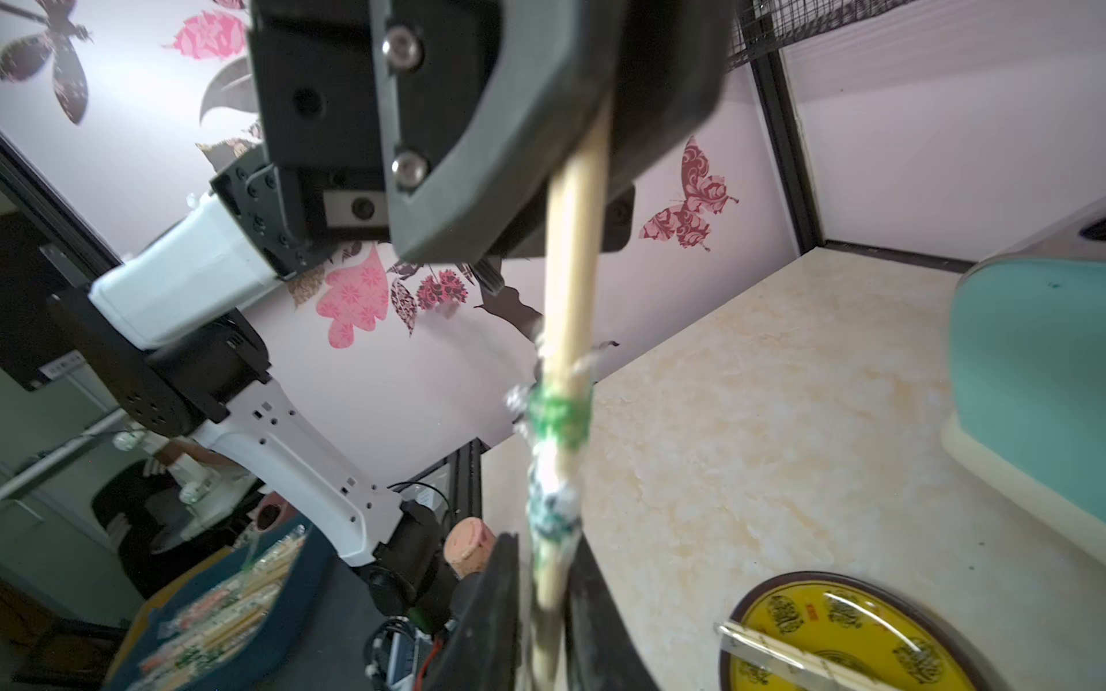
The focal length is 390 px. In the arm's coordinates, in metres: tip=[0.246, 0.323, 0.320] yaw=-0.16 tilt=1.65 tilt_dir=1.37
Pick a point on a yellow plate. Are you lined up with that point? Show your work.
Yellow plate: at (827, 612)
Going straight down, the gripper lands: below the picture
Gap right in the picture ≈ 0.098 m
Gap up in the picture ≈ 0.131 m
Picture right, in the arm's axes = (cos(yaw), sin(yaw)) = (cos(-0.16), sin(-0.16)) = (0.987, -0.159)
Picture up, in the arm's axes = (-sin(yaw), cos(yaw)) = (0.159, 0.987)
Move = gap right × picture right + gap up × picture up = 0.098 × (0.987, -0.159) + 0.131 × (0.159, 0.987) = (0.118, 0.114) m
Target = tip + move = (0.246, 0.323) + (0.118, 0.114) = (0.364, 0.437) m
Distance to move = √(0.118² + 0.114²) = 0.164 m
Lined up (within 0.02 m)? 0.164 ≥ 0.02, so no
